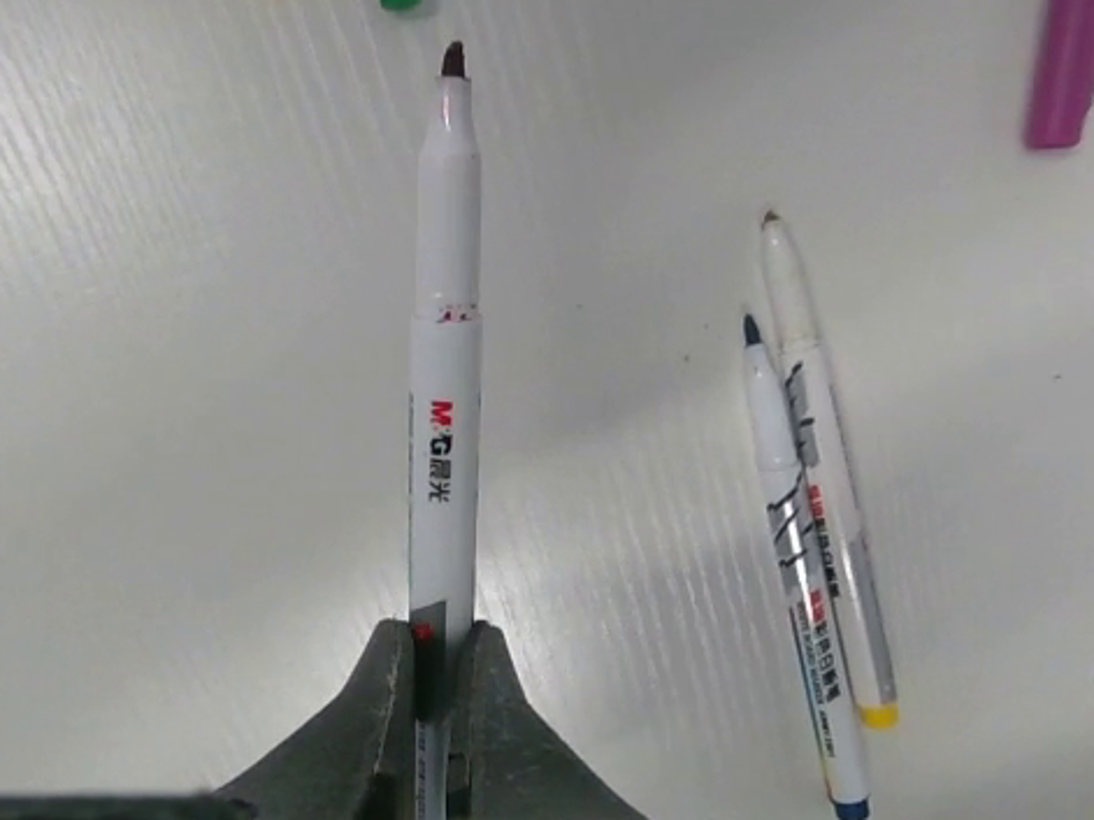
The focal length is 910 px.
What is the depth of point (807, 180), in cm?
20.1
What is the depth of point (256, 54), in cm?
19.2
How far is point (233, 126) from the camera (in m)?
0.196
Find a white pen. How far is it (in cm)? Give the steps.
Pixel: (802, 354)
Endpoints: (773, 211), (881, 725)
Size in the image = sqrt((881 - 773)**2 + (725 - 211)**2) = 525 px
True size ~ 12.9 cm
Distance from the camera = focal length * true size / size in the image = 910 * 12.9 / 525 = 22.4 cm
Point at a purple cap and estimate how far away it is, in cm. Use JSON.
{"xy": [1081, 3], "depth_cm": 18.6}
